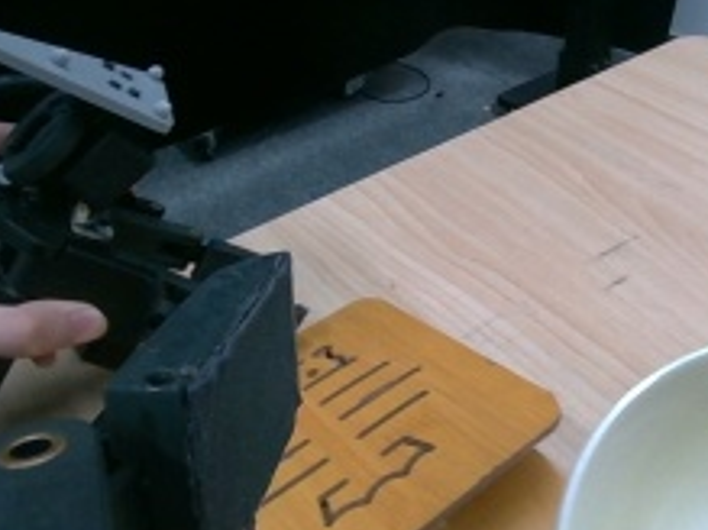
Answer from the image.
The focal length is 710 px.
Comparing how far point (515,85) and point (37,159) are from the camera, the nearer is point (37,159).
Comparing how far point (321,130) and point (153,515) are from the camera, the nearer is point (153,515).
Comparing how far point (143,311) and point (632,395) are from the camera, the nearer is point (632,395).
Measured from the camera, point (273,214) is 1.47 meters away.
